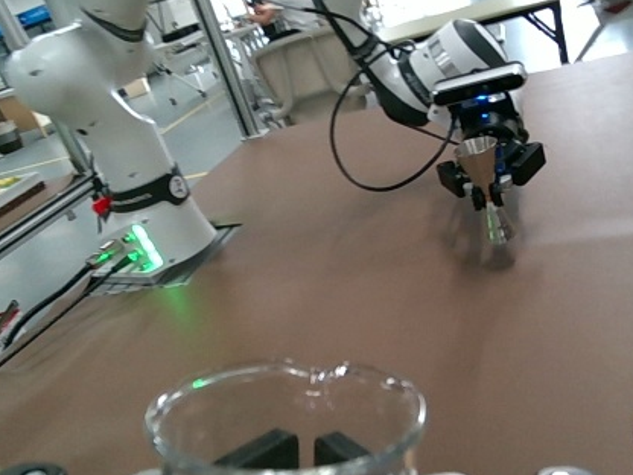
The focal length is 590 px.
<question>Estimate depth: the spot at [157, 227]. Use a full sentence.</question>
<answer>From the lens, the spot at [157, 227] is about 37.9 inches away.</answer>
<question>What's the as-the-crow-flies distance from the spot at [372, 381] to the spot at [250, 169]? Use a full sentence.</question>
<answer>The spot at [372, 381] and the spot at [250, 169] are 48.8 inches apart.</answer>
<question>Assess if the spot at [116, 124] is at a larger distance from the camera than the spot at [44, 308]. Return a boolean.</question>
<answer>False</answer>
<question>camera to the spot at [250, 169] distance pls
Tell me briefly.</question>
<answer>The depth of the spot at [250, 169] is 53.6 inches.</answer>
<question>Identify whichever of the spot at [372, 381] and the spot at [355, 306] lies farther from the camera. Use a full sentence.</question>
<answer>Given the spot at [372, 381] and the spot at [355, 306], the farther one from the lens is the spot at [355, 306].</answer>
